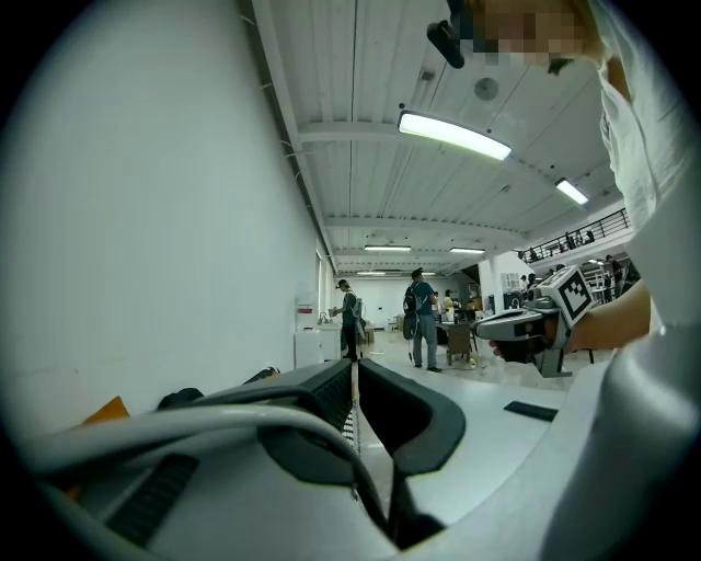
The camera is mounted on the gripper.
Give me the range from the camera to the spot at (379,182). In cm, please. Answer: Looks like 213.5 cm.
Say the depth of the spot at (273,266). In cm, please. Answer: The spot at (273,266) sits about 134.5 cm away.
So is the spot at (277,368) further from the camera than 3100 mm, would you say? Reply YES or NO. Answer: NO
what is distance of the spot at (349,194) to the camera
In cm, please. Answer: I'd estimate 240.5 cm.
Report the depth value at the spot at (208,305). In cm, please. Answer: I'd say 62.2 cm.
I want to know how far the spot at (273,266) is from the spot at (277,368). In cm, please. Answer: Roughly 90.4 cm.
